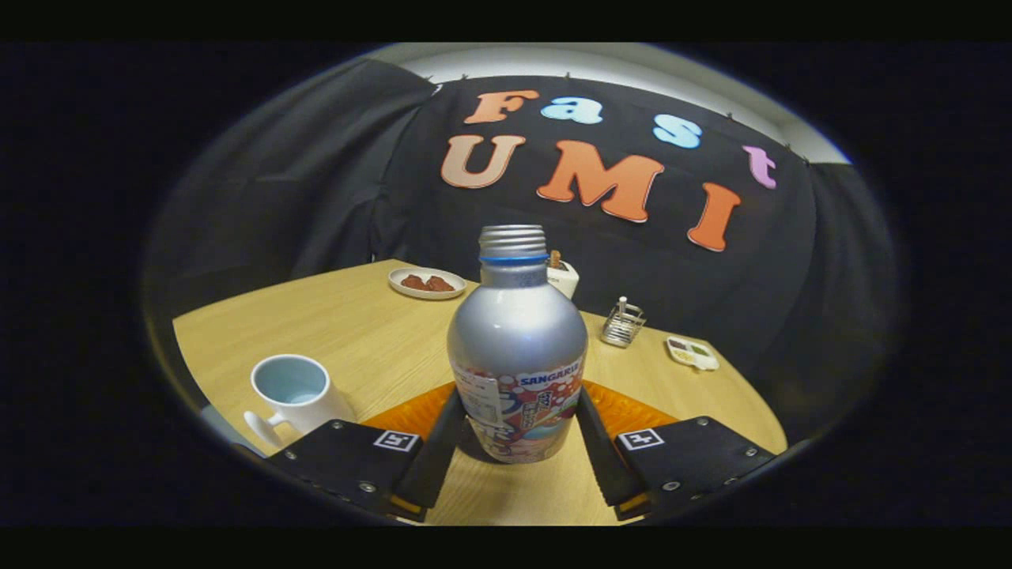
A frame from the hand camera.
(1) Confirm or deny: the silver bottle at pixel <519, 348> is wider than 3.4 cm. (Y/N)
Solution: Y.
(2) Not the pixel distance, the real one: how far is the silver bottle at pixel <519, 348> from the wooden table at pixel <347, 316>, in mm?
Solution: Estimated: 454 mm.
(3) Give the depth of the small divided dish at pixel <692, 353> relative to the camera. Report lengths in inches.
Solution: Depth: 23.3 in.
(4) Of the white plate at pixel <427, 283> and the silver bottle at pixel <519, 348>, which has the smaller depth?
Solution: The silver bottle is closest.
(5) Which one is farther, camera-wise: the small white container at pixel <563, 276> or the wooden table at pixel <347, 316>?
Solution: My answer is the small white container.
